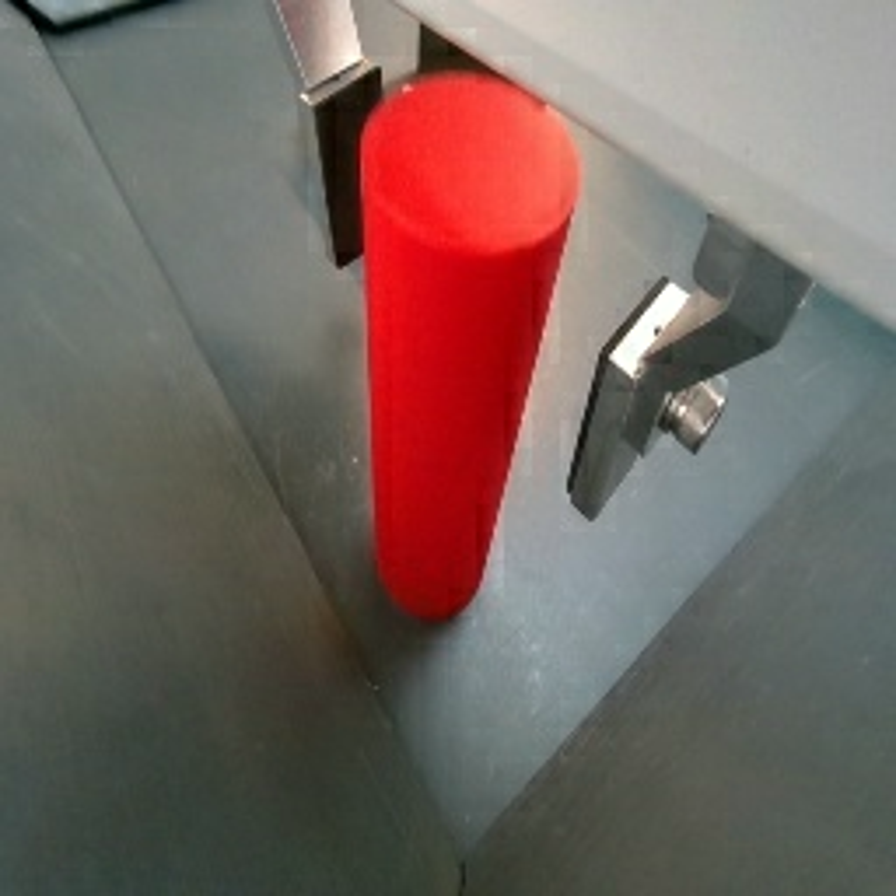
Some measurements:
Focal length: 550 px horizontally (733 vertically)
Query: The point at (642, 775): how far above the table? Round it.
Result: 3 cm
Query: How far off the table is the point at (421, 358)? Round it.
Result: 12 cm
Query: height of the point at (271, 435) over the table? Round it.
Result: 0 cm
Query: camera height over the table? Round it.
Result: 22 cm
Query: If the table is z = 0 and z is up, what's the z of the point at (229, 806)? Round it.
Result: 6 cm
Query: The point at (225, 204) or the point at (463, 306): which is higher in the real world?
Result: The point at (463, 306)
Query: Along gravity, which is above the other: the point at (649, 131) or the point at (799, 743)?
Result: The point at (649, 131)
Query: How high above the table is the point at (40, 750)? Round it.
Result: 9 cm
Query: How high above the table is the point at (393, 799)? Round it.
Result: 2 cm
